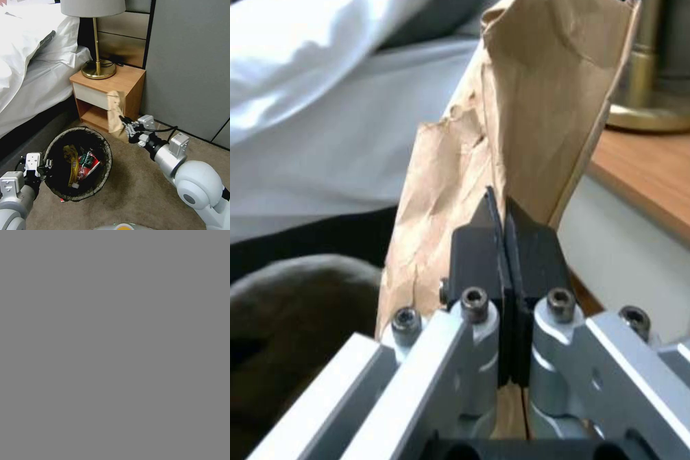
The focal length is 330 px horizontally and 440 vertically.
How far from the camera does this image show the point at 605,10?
15.0 cm

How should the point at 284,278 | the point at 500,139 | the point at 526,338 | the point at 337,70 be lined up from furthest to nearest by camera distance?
the point at 337,70
the point at 284,278
the point at 500,139
the point at 526,338

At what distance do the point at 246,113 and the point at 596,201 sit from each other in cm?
51.7

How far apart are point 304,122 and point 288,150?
4.3 centimetres

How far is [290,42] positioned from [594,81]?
1.712 ft

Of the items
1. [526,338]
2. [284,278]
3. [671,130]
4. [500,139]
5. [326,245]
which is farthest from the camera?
[326,245]

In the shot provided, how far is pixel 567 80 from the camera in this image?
153 mm

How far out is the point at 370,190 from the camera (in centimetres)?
60.5

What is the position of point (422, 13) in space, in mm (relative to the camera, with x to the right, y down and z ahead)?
(-66, -290, 595)

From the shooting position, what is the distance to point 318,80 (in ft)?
1.74

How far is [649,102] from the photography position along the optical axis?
48.4cm

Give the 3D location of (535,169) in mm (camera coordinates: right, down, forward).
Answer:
(34, -20, 149)

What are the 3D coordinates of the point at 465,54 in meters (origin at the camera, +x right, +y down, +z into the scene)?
(0.010, -0.238, 0.605)

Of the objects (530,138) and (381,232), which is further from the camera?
(381,232)

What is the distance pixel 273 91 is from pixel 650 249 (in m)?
0.55

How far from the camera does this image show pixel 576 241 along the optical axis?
0.51 metres

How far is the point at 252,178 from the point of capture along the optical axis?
1.786ft

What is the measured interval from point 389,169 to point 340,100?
0.378 ft

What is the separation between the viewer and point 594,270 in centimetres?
47.3

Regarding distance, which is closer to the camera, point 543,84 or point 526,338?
point 526,338

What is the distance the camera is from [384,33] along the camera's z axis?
554 millimetres

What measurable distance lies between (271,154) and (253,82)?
0.269 feet

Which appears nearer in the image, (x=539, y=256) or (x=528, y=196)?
(x=539, y=256)
